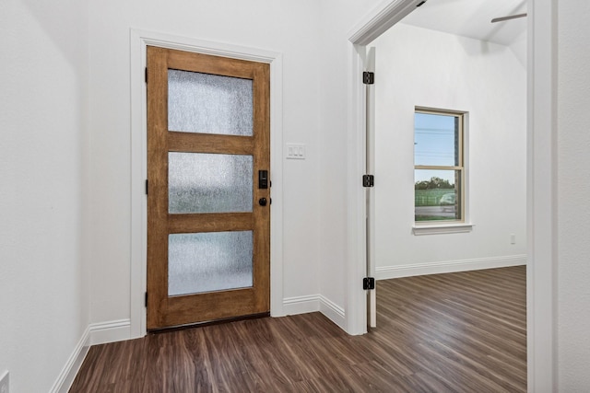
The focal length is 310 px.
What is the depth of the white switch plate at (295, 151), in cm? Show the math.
Endpoints: (285, 151), (305, 151)
Real span ≈ 16.6 cm
Span in the image = 305 - 285 = 20 px
Depth = focal length · real span / span in the image = 310 · 16.6 / 20 = 257.3 cm
